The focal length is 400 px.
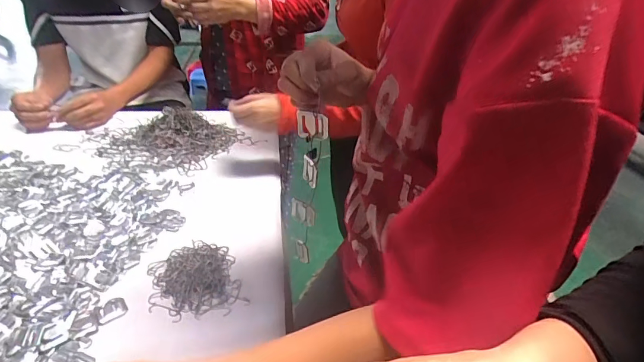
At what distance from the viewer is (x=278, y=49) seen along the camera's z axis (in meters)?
1.075

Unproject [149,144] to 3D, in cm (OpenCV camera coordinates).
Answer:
(-35.3, -7.5, 82.0)

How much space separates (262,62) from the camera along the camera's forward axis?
1045 mm

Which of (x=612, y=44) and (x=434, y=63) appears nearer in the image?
(x=612, y=44)

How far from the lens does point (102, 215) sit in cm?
63.6

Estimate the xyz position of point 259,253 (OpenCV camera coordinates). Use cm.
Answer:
(-9.3, 10.8, 59.8)

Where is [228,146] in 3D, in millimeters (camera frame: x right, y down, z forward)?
(-200, -73, 857)

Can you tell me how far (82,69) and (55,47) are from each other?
3.03 inches

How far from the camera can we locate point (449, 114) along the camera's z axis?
0.274m

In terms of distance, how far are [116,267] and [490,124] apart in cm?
51.8

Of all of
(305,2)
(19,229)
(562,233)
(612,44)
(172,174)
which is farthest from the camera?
(305,2)

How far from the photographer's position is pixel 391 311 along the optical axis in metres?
0.315

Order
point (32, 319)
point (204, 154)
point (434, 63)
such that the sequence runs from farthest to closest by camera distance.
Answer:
point (204, 154), point (32, 319), point (434, 63)

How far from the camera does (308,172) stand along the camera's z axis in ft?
1.505

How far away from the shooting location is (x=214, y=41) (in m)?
1.058

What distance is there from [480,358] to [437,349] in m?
0.088

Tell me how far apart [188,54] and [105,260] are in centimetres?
240.0

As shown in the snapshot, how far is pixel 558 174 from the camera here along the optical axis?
0.228 meters

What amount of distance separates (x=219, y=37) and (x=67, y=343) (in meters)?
0.812

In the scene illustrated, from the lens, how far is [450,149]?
268mm

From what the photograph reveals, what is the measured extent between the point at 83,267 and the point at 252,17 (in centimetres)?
66.0

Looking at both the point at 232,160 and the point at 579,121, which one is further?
the point at 232,160

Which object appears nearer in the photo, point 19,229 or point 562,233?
point 562,233
